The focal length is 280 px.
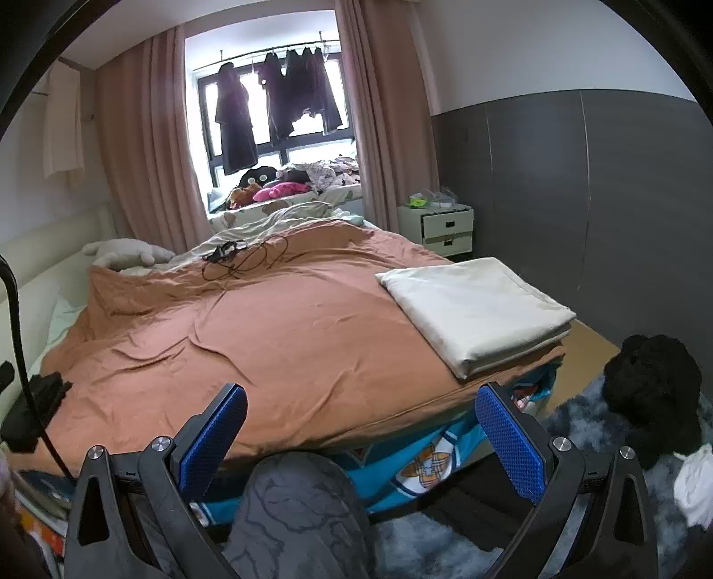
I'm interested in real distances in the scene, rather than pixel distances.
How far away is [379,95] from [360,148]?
17.68 inches

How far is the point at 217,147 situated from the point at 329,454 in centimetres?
290.1

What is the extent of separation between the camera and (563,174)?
94.5 cm

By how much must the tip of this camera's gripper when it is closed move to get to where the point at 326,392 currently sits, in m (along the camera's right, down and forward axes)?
(-0.055, 0.108, 0.323)

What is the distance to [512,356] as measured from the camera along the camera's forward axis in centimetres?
43.4

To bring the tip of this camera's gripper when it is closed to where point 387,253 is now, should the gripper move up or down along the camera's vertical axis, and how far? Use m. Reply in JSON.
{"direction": "up", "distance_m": 0.235}

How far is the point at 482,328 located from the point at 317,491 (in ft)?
1.256

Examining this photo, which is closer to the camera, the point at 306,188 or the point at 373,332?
the point at 373,332

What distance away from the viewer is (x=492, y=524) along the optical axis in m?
0.434

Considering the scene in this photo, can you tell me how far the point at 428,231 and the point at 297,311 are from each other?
124.6 cm

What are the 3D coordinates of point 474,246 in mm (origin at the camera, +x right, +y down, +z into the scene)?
(840, -432, 1836)

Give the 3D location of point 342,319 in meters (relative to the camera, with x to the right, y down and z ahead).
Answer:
(-0.037, 0.029, 0.650)

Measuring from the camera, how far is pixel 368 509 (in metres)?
0.485

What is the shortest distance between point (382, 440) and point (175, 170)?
1968mm

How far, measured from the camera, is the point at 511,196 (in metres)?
1.349

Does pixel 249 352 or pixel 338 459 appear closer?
pixel 338 459

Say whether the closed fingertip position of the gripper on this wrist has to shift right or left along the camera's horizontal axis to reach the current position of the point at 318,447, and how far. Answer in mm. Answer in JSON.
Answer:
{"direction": "left", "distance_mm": 64}

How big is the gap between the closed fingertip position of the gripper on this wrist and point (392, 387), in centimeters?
33.7

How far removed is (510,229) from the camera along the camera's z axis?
145.5 cm

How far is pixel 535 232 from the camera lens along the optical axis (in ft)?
4.147

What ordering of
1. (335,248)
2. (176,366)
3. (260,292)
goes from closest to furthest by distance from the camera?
1. (176,366)
2. (260,292)
3. (335,248)

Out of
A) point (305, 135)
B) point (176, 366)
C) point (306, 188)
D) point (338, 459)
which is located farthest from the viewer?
point (305, 135)

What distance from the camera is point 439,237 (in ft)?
5.673

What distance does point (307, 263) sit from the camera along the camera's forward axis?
41.01 inches

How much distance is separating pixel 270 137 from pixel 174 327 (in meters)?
2.135

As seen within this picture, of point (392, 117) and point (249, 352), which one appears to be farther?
point (392, 117)

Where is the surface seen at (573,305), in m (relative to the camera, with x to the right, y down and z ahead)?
(1.121, -0.006, 1.119)
